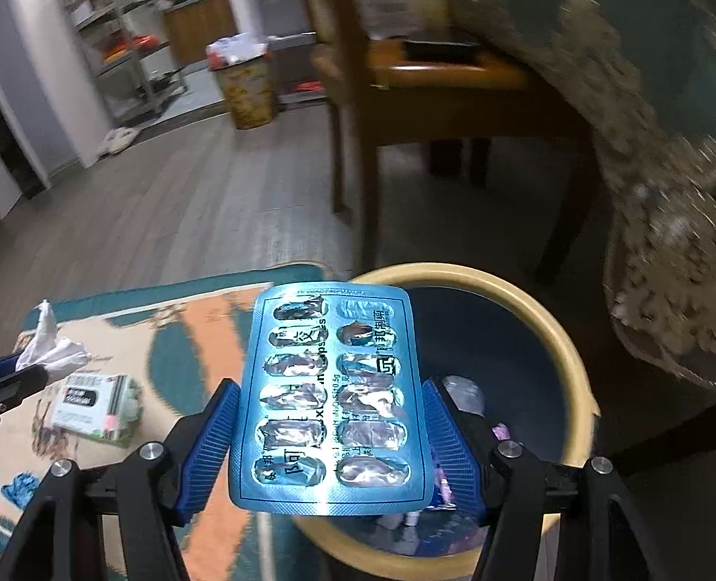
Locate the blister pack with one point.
[330, 404]
